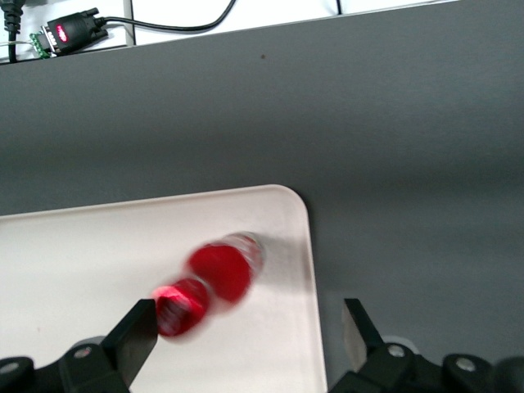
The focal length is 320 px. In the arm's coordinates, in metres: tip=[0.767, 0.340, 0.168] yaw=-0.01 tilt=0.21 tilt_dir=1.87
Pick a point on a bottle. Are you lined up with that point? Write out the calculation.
Bottle: at (220, 272)
Where the gripper would land: (269, 260)
Offset right in the picture: about -0.022 m
Offset up in the picture: about 0.010 m (measured in the arm's xy plane; from this camera angle, the point appears below the landing spot)
Picture right, in the arm's axes = (cos(yaw), sin(yaw)) = (cos(-0.01), sin(-0.01)) = (1.000, -0.010)
Picture up, in the arm's axes = (-sin(yaw), cos(yaw)) = (0.010, 1.000)
Move = offset right * picture right + offset up * picture up = -0.022 * (1.000, -0.010) + 0.010 * (0.010, 1.000) = (-0.022, 0.010) m
New position = tip + move = (0.767, 0.340) + (-0.022, 0.010) = (0.745, 0.350) m
Length of the move = sqrt((-0.022)^2 + 0.010^2) = 0.024 m
Lined up (within 0.02 m)? 0.024 >= 0.02, so no
